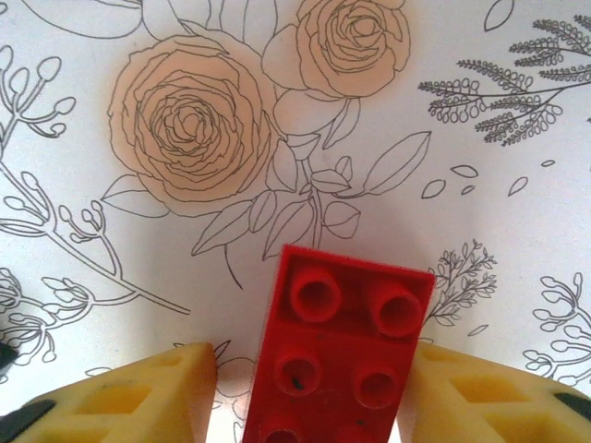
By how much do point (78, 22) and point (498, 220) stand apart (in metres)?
0.109

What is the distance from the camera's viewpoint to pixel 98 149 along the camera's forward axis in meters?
0.084

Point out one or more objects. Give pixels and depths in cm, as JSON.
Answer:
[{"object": "red brick", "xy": [346, 350], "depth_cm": 7.3}]

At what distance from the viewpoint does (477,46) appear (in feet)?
0.272

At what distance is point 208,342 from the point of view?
9.1cm

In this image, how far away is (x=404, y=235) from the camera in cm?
9.0

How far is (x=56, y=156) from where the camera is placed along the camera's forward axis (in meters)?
0.083

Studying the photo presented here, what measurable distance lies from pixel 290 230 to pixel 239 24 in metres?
0.048

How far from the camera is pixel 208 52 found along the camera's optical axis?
0.081 m

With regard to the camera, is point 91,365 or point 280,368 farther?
point 91,365

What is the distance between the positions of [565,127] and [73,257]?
125 millimetres

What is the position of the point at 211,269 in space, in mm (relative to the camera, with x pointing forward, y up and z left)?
(90, -12, 21)

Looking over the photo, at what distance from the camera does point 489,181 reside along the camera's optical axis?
89 millimetres

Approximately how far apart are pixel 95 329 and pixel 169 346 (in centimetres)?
1.9

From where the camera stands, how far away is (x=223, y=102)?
8.3 centimetres

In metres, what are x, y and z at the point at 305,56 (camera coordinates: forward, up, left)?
(0.082, 0.038, -0.002)

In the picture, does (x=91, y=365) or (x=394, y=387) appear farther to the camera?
(x=91, y=365)
